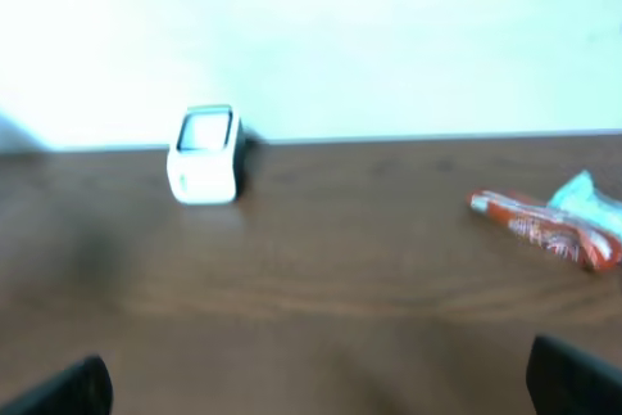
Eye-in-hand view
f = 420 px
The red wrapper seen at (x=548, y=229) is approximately 40 mm in width.
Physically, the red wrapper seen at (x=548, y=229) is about 158 mm in length.
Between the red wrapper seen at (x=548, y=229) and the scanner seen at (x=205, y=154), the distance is 397 mm.
